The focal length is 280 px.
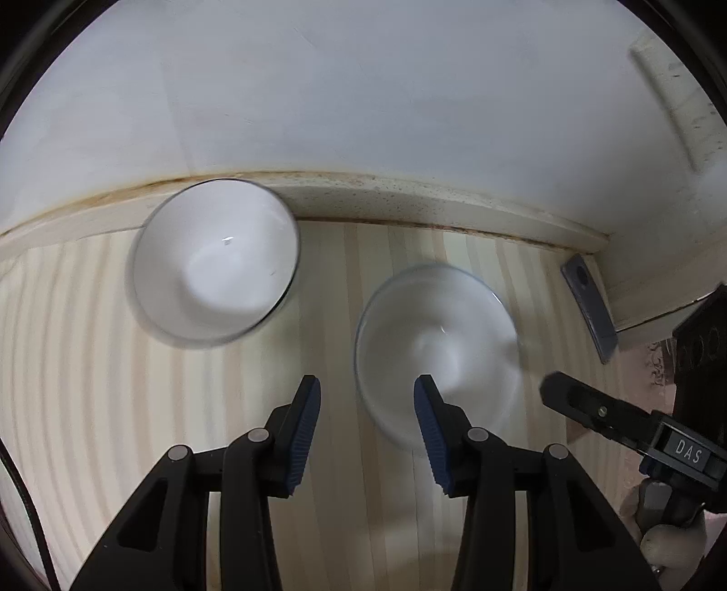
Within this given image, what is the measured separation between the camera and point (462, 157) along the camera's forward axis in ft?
0.624

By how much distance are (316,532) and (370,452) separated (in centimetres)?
8.0

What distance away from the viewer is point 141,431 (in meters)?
0.145

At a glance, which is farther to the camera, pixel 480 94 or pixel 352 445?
pixel 352 445

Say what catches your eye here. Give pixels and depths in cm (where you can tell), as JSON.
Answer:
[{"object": "striped counter", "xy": [91, 409]}, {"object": "blue-rimmed bowl", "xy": [436, 346], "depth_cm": 21.2}, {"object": "plain white bowl", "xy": [216, 262], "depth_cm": 20.0}]

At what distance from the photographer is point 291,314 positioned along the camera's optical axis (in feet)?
0.675

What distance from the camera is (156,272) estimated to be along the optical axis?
166 mm

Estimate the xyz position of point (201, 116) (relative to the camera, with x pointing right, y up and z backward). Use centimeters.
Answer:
(-10.2, 11.8, -12.0)

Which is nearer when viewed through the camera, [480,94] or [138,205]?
[480,94]

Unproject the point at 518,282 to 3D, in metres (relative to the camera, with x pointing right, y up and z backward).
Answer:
(0.169, 0.029, -0.279)

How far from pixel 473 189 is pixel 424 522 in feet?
0.978

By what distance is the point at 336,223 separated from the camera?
0.782ft

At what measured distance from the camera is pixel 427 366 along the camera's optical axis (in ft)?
0.682

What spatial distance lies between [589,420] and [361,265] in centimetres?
20.0

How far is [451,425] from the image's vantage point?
0.271 feet

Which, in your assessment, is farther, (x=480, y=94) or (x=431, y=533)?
(x=431, y=533)

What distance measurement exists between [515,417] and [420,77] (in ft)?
0.938

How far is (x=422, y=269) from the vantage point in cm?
17.8
